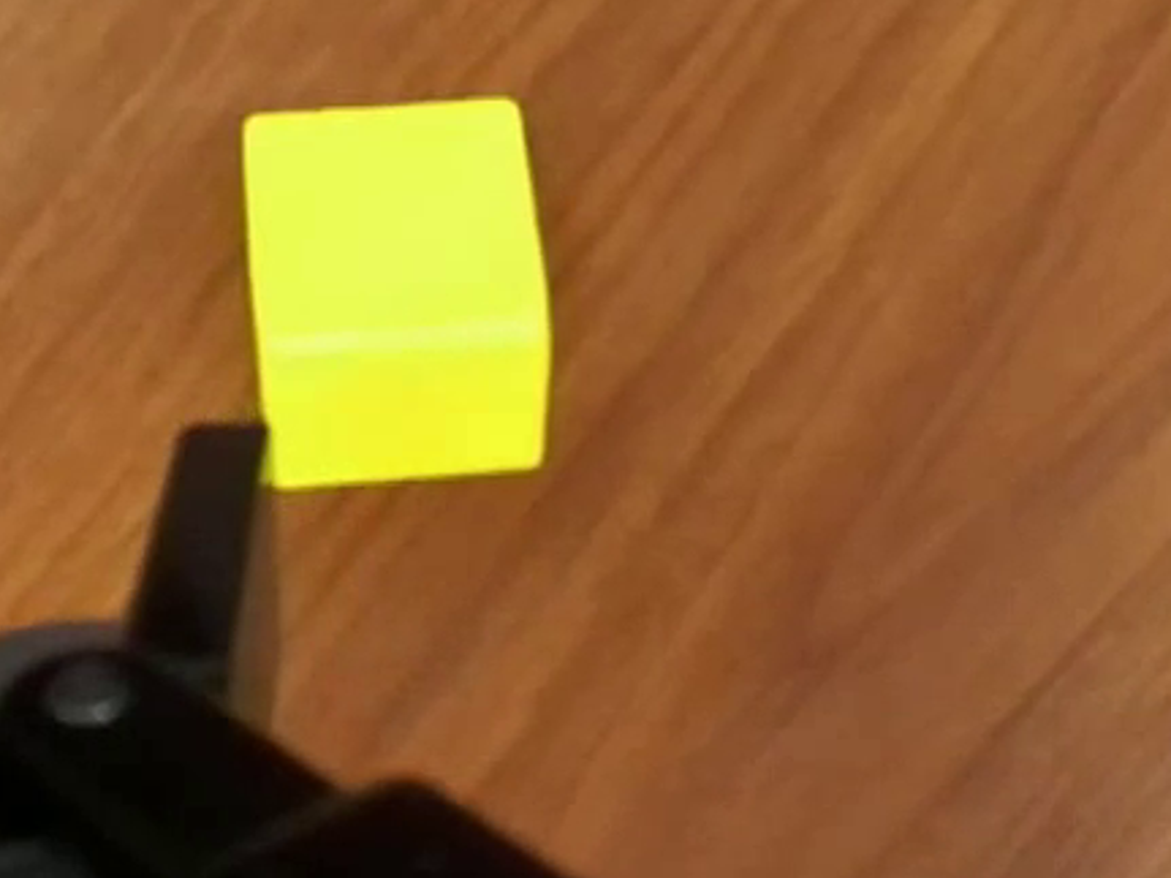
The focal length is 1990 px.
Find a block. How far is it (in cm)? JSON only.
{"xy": [398, 278], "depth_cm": 19.7}
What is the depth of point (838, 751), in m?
0.232
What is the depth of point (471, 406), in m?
0.204
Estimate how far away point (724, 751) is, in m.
0.231
